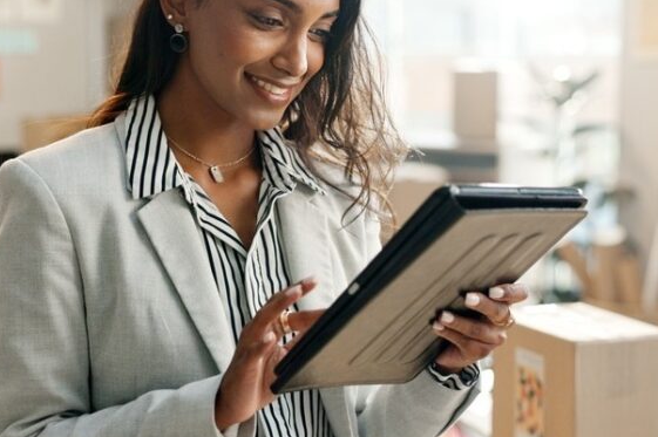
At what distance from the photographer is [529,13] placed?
25.3 feet

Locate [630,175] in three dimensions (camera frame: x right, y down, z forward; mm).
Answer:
(1443, -208, 6733)

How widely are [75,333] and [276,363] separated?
9.6 inches

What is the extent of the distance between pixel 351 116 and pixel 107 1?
5473 mm

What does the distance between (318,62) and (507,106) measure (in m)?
6.30

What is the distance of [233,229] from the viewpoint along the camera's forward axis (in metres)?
1.66

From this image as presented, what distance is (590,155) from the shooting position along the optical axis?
25.1 feet

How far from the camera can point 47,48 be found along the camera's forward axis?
6746mm

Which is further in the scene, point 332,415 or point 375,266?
point 332,415

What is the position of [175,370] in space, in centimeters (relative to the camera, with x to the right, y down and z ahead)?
(-17, 17, 153)

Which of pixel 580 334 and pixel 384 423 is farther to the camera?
pixel 580 334

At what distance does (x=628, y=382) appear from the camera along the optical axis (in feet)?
7.43

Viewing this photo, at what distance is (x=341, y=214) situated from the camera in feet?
5.85

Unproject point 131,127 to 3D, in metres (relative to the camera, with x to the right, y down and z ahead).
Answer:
(-0.23, -0.11, 1.64)

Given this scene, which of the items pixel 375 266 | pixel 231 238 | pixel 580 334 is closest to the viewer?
pixel 375 266

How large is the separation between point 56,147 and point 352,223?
41cm

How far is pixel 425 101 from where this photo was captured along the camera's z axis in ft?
27.1

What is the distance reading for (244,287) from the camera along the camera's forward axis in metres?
1.63

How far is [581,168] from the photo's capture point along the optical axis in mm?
7437

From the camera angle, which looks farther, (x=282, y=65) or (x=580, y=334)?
(x=580, y=334)

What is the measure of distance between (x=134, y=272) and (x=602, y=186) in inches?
215

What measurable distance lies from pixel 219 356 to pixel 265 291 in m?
0.13

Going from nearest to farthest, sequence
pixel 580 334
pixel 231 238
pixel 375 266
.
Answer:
pixel 375 266 < pixel 231 238 < pixel 580 334
